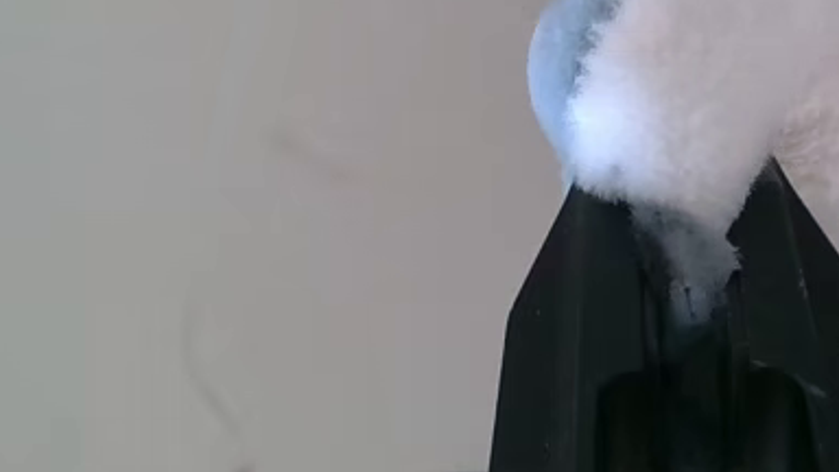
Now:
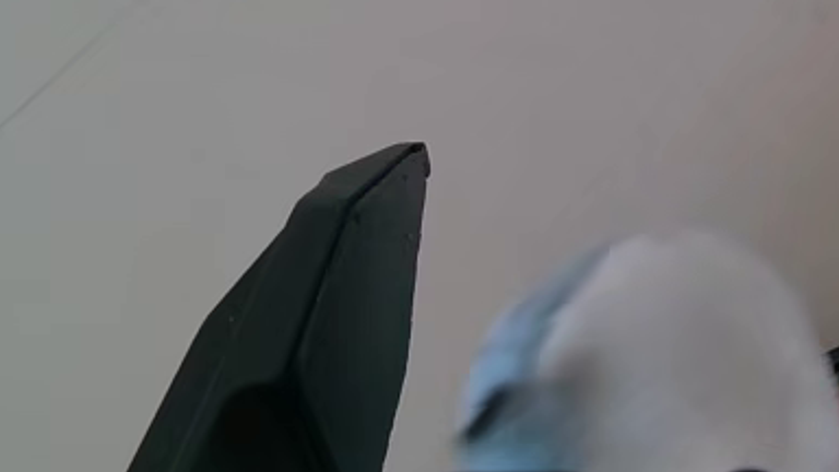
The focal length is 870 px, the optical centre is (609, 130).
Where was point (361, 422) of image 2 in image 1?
on the gripper
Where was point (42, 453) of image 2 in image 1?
out of view
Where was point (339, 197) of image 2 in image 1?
on the gripper
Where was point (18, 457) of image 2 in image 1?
out of view
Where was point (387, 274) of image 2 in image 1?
on the gripper
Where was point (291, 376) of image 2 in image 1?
on the gripper
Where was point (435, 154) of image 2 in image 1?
out of view
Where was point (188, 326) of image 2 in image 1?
out of view
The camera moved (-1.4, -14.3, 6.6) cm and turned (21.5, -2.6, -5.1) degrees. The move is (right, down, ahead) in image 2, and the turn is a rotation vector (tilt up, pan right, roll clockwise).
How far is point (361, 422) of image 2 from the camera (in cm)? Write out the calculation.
Same point in image 1: it moves with the camera, so can't triangulate
Depth by eye ≈ 9.4 cm
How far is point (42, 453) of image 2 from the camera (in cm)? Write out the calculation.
Same point in image 1: out of view, so can't triangulate
Depth by eye ≈ 26.1 cm
